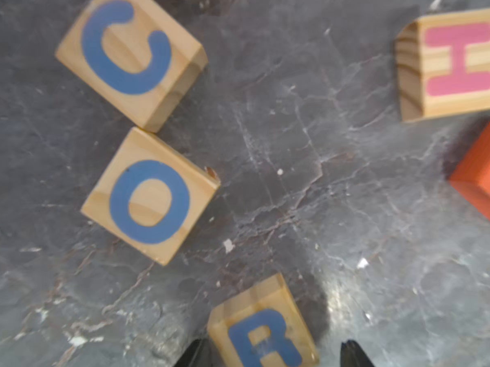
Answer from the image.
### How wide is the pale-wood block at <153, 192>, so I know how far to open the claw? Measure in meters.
~0.030 m

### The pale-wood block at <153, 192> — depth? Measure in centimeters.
~8.3 cm

